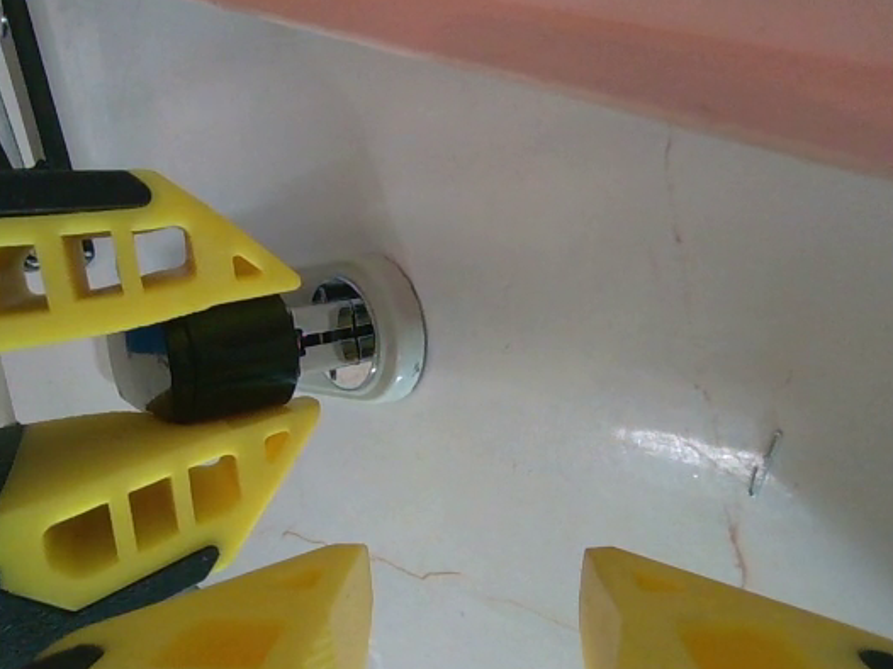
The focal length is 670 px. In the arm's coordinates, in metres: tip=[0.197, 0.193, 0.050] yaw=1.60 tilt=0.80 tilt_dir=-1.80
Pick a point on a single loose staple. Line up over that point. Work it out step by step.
Single loose staple: at (763, 459)
Going straight down, the gripper lands at: (634, 478)
Offset right in the picture ≈ 0.022 m
Offset up in the picture ≈ 0.012 m
Picture right, in the arm's axes = (cos(yaw), sin(yaw)) = (cos(1.60), sin(1.60)) = (-0.029, 1.000)
Picture up, in the arm's axes = (-sin(yaw), cos(yaw)) = (-1.000, -0.029)
Move = offset right * picture right + offset up * picture up = 0.022 * (-0.029, 1.000) + 0.012 * (-1.000, -0.029) = (-0.013, 0.022) m
New position = tip + move = (0.197, 0.193) + (-0.013, 0.022) = (0.184, 0.215) m
Distance to move = sqrt((-0.013)^2 + 0.022^2) = 0.026 m
Lined up to begin with (within 0.02 m)? 0.026 >= 0.02, so no
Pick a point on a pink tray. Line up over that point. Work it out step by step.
Pink tray: at (640, 33)
Going straight down, the gripper lands at: (634, 478)
Offset right in the picture ≈ -0.003 m
Offset up in the picture ≈ 0.075 m
Picture right, in the arm's axes = (cos(yaw), sin(yaw)) = (cos(1.60), sin(1.60)) = (-0.029, 1.000)
Picture up, in the arm's axes = (-sin(yaw), cos(yaw)) = (-1.000, -0.029)
Move = offset right * picture right + offset up * picture up = -0.003 * (-0.029, 1.000) + 0.075 * (-1.000, -0.029) = (-0.075, -0.005) m
New position = tip + move = (0.197, 0.193) + (-0.075, -0.005) = (0.122, 0.188) m
Distance to move = sqrt((-0.075)^2 + (-0.005)^2) = 0.075 m
Lined up to begin with (within 0.02 m)? 0.075 >= 0.02, so no
